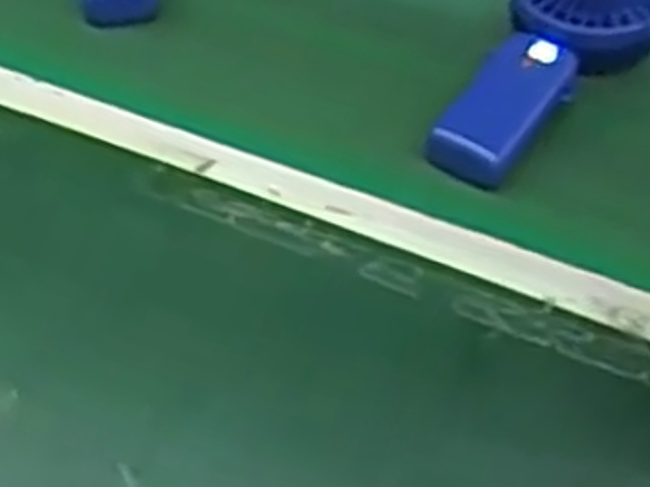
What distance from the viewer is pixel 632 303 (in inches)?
21.97

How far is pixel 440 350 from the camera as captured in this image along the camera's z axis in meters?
0.543

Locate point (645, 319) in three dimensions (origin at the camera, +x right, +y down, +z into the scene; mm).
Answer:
(144, 34, 550)

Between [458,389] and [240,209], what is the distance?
14.0 cm

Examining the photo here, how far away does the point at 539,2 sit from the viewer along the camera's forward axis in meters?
0.649

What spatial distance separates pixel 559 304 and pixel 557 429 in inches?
2.65

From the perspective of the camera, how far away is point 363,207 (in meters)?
0.603

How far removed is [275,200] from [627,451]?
0.208m

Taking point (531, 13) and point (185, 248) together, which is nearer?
point (185, 248)

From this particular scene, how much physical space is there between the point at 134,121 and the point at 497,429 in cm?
26.0

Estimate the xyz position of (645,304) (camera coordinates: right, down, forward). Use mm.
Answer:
(146, 28, 556)

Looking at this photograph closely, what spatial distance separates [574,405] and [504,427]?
1.26 inches

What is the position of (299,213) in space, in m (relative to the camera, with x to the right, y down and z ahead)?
(-0.013, -0.015, 0.590)

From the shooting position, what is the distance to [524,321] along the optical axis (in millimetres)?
551

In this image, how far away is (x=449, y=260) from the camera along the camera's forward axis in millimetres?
576

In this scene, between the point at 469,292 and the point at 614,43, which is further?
the point at 614,43

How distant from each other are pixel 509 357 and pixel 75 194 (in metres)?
0.221

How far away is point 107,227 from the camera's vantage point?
22.52 inches

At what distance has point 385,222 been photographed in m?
0.595

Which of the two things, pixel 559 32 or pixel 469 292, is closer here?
pixel 469 292

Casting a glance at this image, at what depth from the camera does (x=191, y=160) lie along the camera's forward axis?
626 mm
